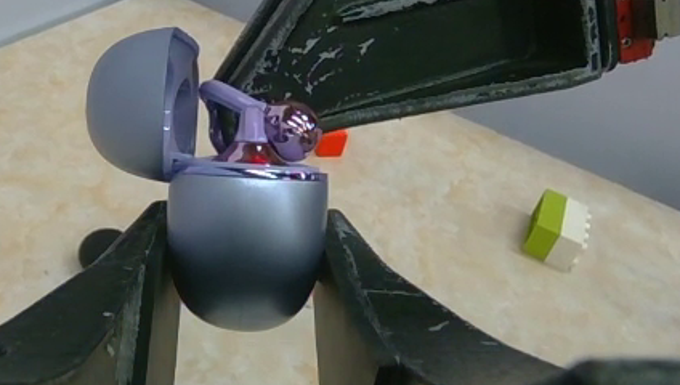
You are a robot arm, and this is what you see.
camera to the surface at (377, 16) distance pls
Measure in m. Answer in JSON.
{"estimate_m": 0.150}
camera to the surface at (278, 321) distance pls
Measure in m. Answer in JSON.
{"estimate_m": 0.119}
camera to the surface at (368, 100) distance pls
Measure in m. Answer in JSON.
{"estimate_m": 0.155}
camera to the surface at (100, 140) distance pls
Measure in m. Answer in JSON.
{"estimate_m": 0.111}
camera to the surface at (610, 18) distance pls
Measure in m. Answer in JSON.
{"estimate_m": 0.147}
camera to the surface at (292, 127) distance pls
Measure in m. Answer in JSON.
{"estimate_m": 0.126}
